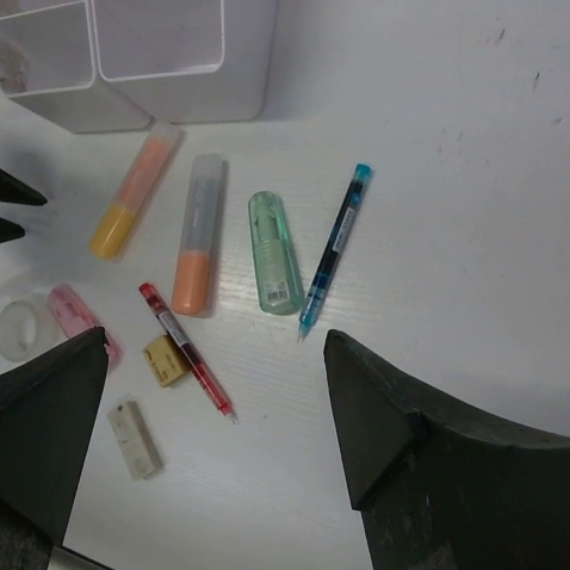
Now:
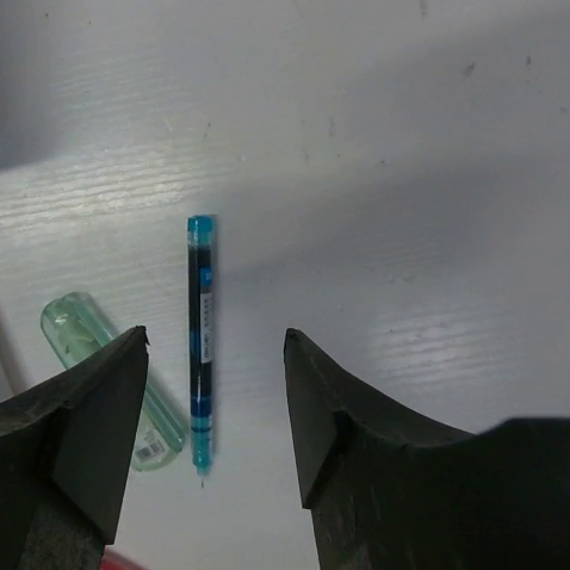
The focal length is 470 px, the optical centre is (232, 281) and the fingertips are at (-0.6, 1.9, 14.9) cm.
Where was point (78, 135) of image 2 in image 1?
[315, 111]
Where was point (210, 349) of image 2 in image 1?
[340, 244]
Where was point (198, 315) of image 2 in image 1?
[341, 219]
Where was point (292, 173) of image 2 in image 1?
[428, 156]
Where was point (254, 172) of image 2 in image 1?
[405, 150]
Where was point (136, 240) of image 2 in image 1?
[322, 173]
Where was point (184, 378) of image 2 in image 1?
[315, 263]
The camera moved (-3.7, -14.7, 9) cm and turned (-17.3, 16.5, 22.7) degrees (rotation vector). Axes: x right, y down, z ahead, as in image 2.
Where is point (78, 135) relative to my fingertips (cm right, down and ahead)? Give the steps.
In image 1: (315, 111)
Lens distortion: small
Corrected for the turn = (315, 111) rotated by (17.3, -16.5, -22.7) degrees = (65, -71)
Parallax in y = -71 − 135 = -206 px
Pixels from centre = -71 − 281 = -352 px
Depth = (focal length × move down − pixels from centre × move ahead) / parallax = (470 × (-14.7) − (-352) × 9) / (-206) = (-6909 − (-3168)) / (-206) = -3741 / (-206) = 18.2 cm
Right of the camera = (x − centre x) × depth / focal length = (78 − 232) × 18.2 / 470 = -6.0 cm
Down from the camera = (y − centre y) × depth / focal length = (135 − 281) × 18.2 / 470 = -5.7 cm
Offset = (right, down, depth) − fingertips = (-6.0, -5.7, 18.2) − (-0.6, 1.9, 14.9) = (-5.4, -7.6, 3.3) cm
Would closing now pinch that exact spot? no
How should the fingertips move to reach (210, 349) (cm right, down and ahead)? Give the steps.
In image 1: (340, 244)
Lens distortion: small
Corrected for the turn = (340, 244) rotated by (17.3, -16.5, -22.7) degrees = (155, 83)
Parallax in y = 83 − 349 = -266 px
Pixels from centre = 83 − 281 = -198 px
Depth = (focal length × move down − pixels from centre × move ahead) / parallax = (470 × (-14.7) − (-198) × 9) / (-266) = (-6909 − (-1782)) / (-266) = -5127 / (-266) = 19.3 cm
Right of the camera = (x − centre x) × depth / focal length = (210 − 232) × 19.3 / 470 = -0.9 cm
Down from the camera = (y − centre y) × depth / focal length = (349 − 281) × 19.3 / 470 = 2.8 cm
Offset = (right, down, depth) − fingertips = (-0.9, 2.8, 19.3) − (-0.6, 1.9, 14.9) = (-0.3, 0.9, 4.4) cm
Would closing now pinch that exact spot? no
